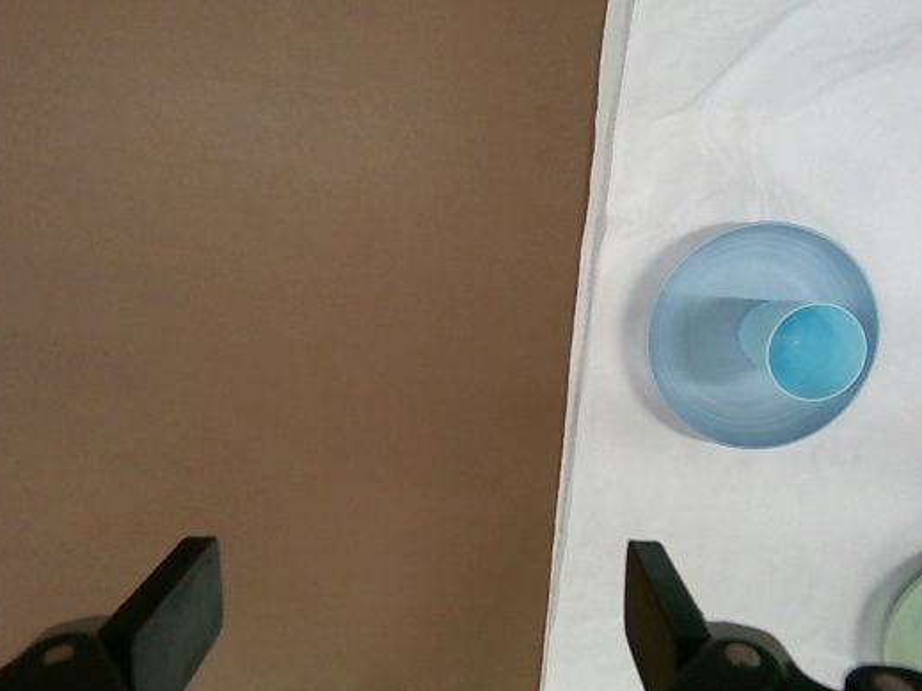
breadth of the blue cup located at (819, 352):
0.094 m
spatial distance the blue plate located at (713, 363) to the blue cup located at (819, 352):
0.090 m
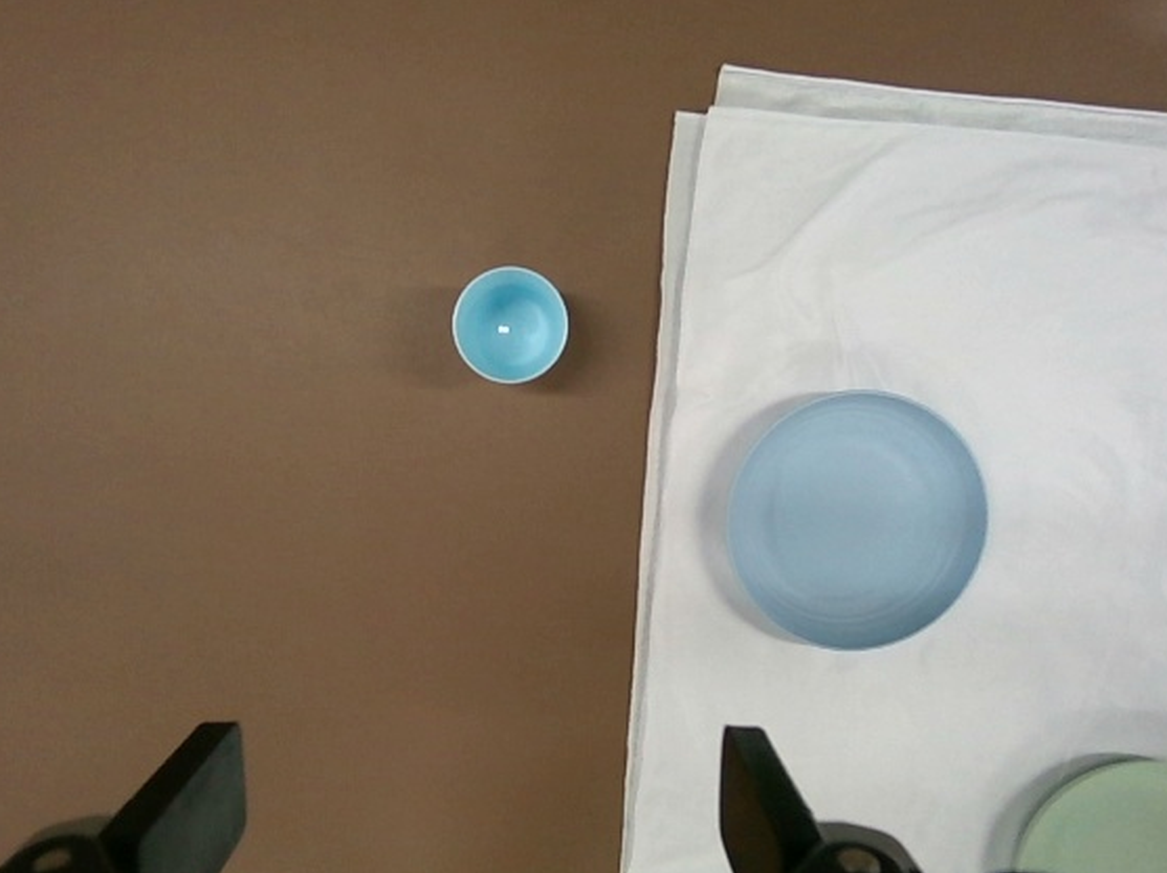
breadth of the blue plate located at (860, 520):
0.199 m
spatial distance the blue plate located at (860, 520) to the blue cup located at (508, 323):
0.309 m
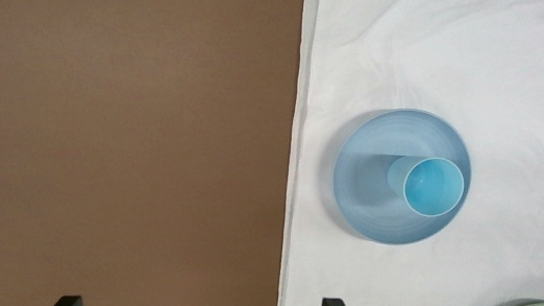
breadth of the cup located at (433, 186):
0.096 m
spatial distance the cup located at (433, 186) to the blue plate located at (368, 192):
0.089 m
